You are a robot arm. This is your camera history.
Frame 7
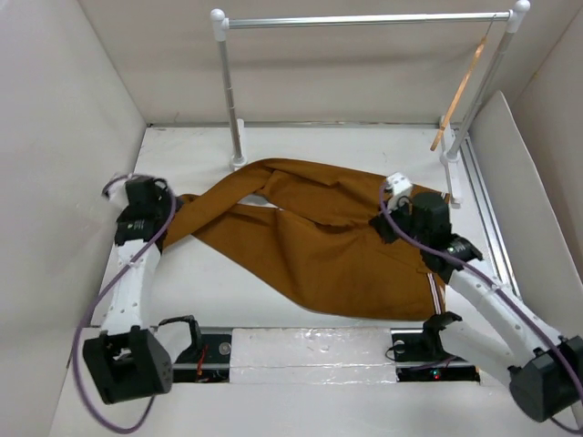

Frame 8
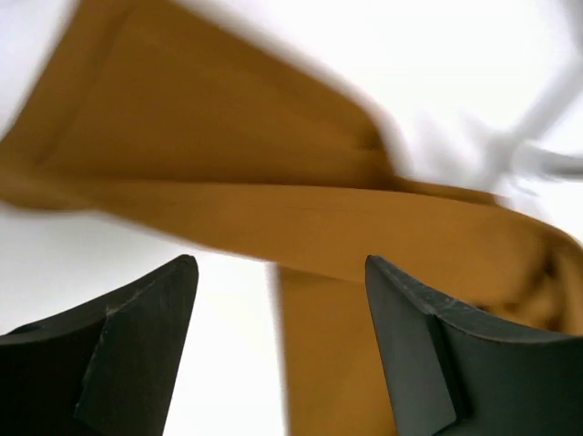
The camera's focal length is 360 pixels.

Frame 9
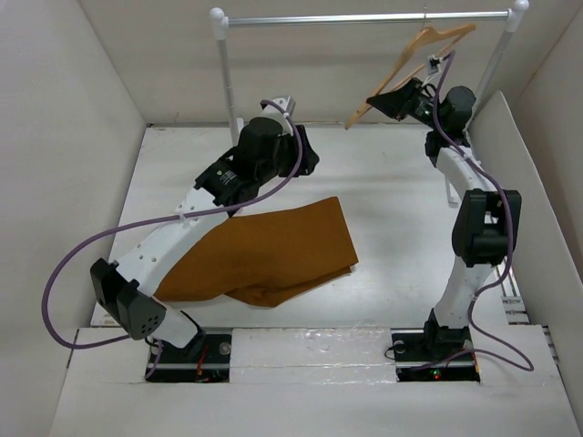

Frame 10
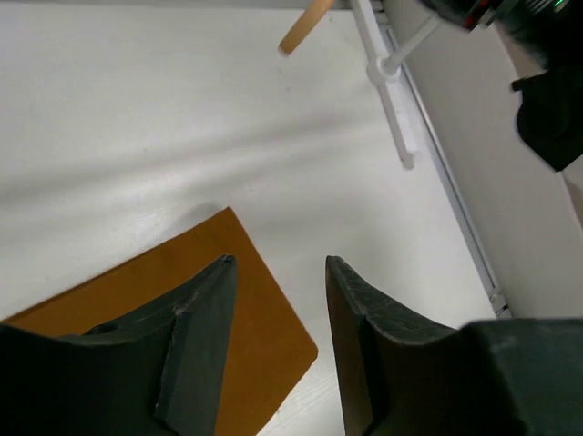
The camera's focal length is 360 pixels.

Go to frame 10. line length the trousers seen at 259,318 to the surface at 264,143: 253 millimetres
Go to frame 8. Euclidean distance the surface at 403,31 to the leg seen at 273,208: 203 millimetres
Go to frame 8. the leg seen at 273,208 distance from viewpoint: 286 millimetres
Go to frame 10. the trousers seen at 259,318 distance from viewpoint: 439 millimetres
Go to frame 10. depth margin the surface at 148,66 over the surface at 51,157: 76 millimetres
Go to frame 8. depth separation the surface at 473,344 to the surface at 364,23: 244 millimetres
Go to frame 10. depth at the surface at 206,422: 101 millimetres
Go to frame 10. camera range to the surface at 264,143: 532 millimetres
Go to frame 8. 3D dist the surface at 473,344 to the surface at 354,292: 273 millimetres
